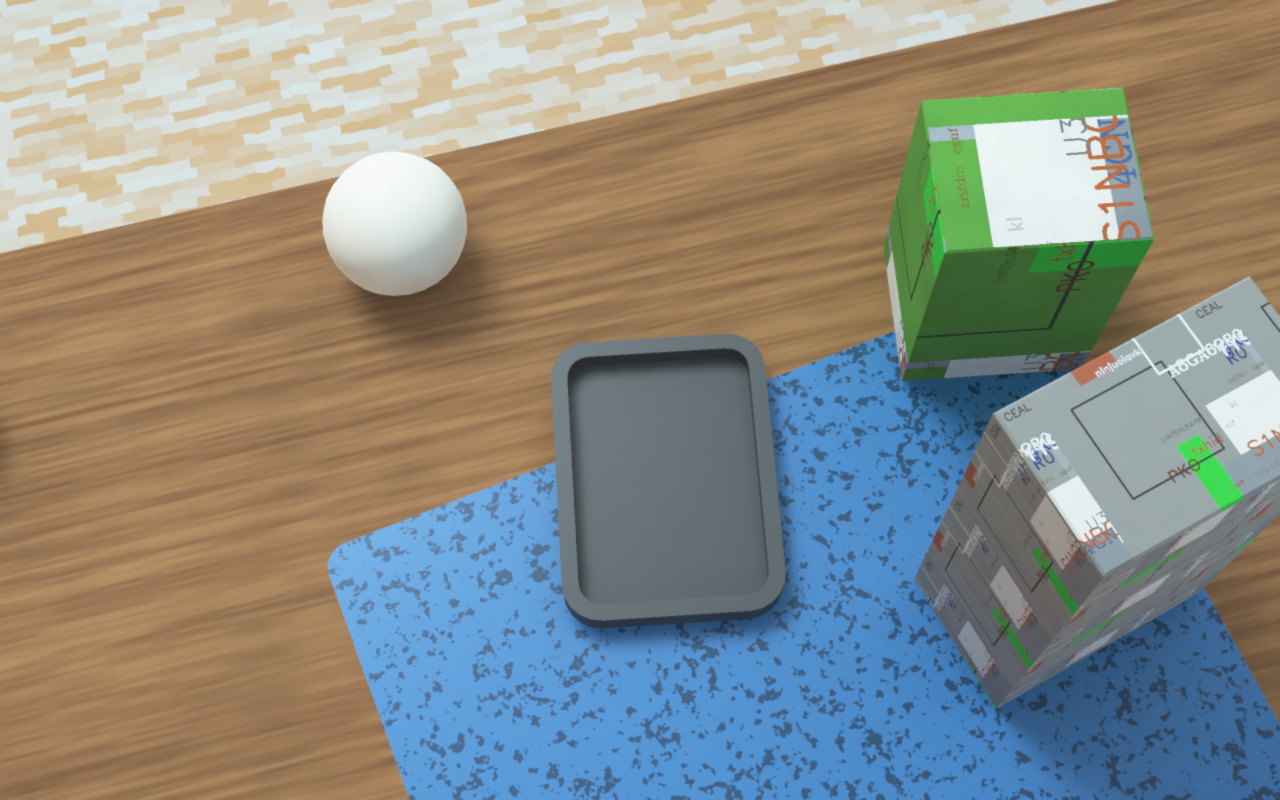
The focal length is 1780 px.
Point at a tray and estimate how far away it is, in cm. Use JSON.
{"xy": [666, 481], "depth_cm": 69.0}
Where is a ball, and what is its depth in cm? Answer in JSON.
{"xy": [394, 223], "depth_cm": 67.7}
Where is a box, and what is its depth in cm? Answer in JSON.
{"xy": [1111, 494], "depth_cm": 50.9}
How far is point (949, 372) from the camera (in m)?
0.703
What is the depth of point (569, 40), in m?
1.683
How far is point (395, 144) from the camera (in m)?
1.642
